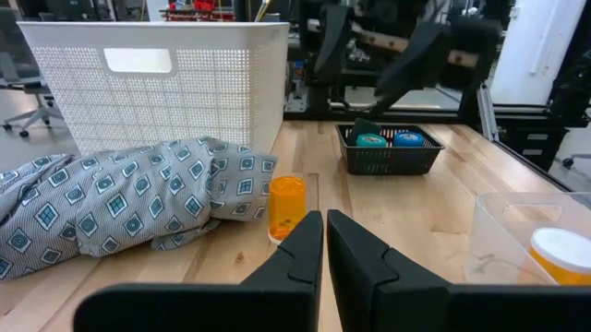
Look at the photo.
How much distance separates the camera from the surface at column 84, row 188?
31.6 cm.
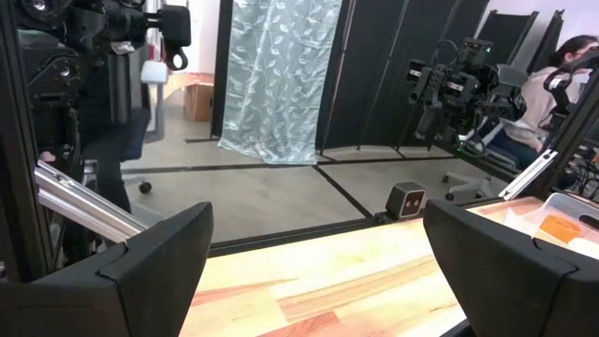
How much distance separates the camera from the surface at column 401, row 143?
356.3 cm.
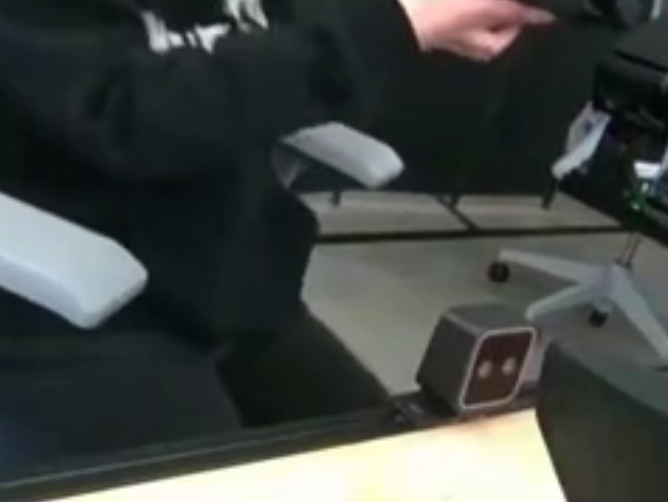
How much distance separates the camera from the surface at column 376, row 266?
298.6 cm.
